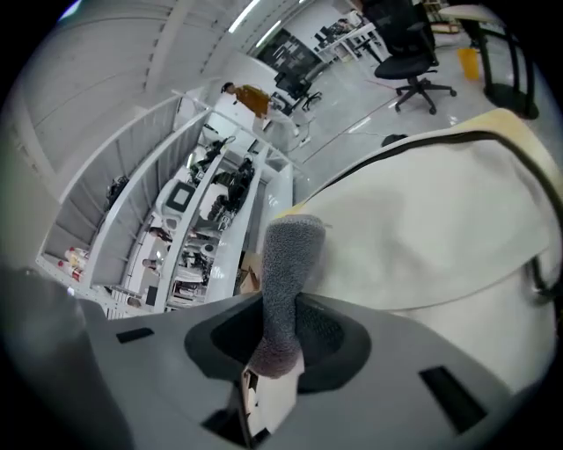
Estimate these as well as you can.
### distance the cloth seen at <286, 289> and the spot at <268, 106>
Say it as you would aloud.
three hundred eight centimetres

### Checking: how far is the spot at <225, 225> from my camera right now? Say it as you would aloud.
one hundred twenty centimetres

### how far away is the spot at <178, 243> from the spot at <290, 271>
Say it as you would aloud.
eighty-one centimetres

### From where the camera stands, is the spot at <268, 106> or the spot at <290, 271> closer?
the spot at <290, 271>

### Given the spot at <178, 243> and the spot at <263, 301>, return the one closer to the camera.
the spot at <263, 301>

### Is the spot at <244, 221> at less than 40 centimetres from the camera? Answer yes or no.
no

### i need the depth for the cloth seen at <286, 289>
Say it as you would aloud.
ten centimetres

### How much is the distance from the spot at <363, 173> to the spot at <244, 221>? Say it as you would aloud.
ninety-seven centimetres

